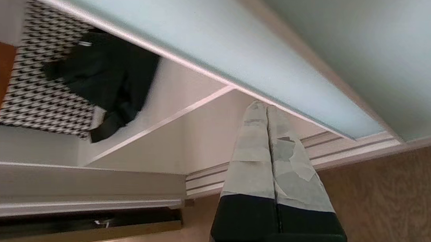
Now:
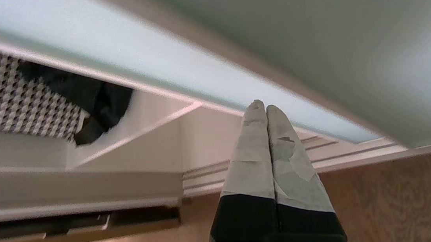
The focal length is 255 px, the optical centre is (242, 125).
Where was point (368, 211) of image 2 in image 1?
[365, 203]
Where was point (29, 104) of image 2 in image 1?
[49, 103]
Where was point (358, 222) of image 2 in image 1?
[357, 215]
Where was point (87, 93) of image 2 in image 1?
[106, 91]
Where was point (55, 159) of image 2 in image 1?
[68, 157]
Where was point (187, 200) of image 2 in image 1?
[190, 201]
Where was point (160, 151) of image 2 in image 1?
[165, 153]
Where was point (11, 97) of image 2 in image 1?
[33, 95]
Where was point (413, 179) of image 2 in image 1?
[405, 171]
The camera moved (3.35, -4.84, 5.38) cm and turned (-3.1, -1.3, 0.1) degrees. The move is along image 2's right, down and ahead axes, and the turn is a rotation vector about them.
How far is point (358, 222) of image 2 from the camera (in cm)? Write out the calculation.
Match in image 1: (357, 215)
Lens distortion: small
With the camera's turn undone = (357, 215) rotated by (3.1, 1.3, -0.1) degrees = (362, 200)
Disparity in y = 200 − 222 = -22 px
Pixels from centre = 200 − 125 = 75 px
Depth = (focal length × move down − pixels from centre × move ahead) / disparity = (255 × (-4.84) − 75 × 5.38) / (-22) = (-1234.2 − 403.5) / (-22) = -1637.7 / (-22) = 74.4 cm
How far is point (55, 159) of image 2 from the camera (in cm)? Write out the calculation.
Match in image 1: (68, 157)
Lens distortion: small
With the camera's turn undone = (68, 157) rotated by (3.1, 1.3, -0.1) degrees = (77, 143)
Disparity in x = 77 − 55 = 22 px
Pixels from centre = 77 − 242 = -165 px
Depth = (focal length × move right − pixels from centre × move ahead) / disparity = (255 × 3.35 − (-165) × 5.38) / 22 = (854.25 − (-887.7)) / 22 = 1741.95 / 22 = 79.2 cm
